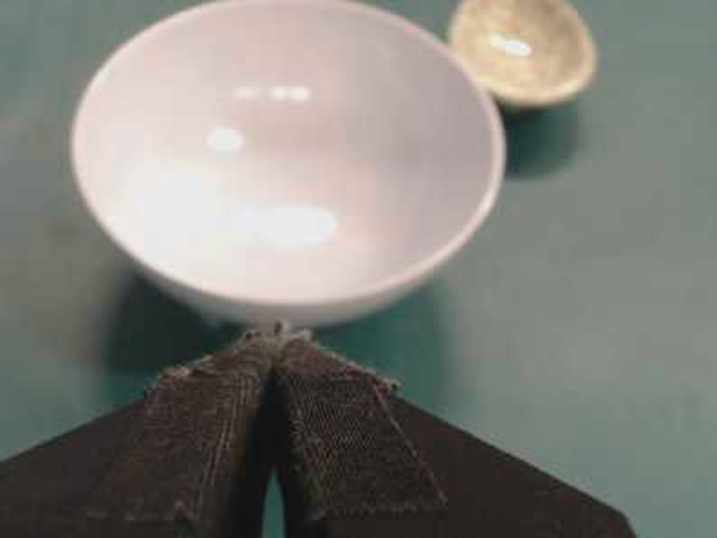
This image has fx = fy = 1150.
I need to know if pixel 537,385 is closer than 30 cm to the camera.
Options: Yes | No
No
whats closer to the camera pixel 633,83 or pixel 91,266
Options: pixel 633,83 | pixel 91,266
pixel 91,266
quick q: pixel 614,138 farther from cam than pixel 564,345?
Options: No | Yes
Yes
Tell me the distance from the viewpoint to pixel 400,262.
Options: 8.1 cm | 37.1 cm | 22.4 cm | 13.5 cm
37.1 cm
I'd like the distance from the camera to pixel 584,13.
Options: 15.9 cm | 91.9 cm | 51.2 cm | 28.5 cm
51.2 cm
How far would I have to move to get from pixel 400,262 to pixel 537,385 in a straight line?
Options: 11.1 cm | 6.4 cm
6.4 cm
